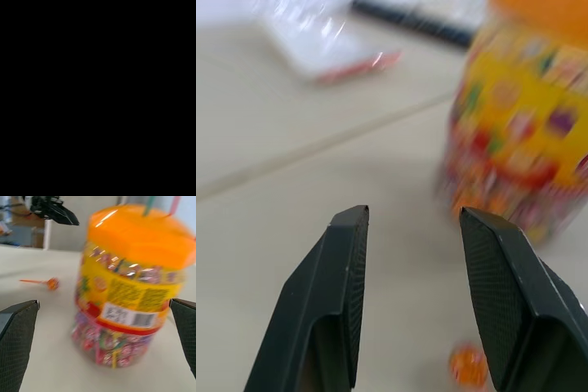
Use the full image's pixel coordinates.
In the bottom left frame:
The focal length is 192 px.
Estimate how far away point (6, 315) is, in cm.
7.3
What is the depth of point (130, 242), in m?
0.194
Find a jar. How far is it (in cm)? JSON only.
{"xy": [131, 286], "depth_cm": 21.2}
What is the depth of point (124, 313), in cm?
23.0
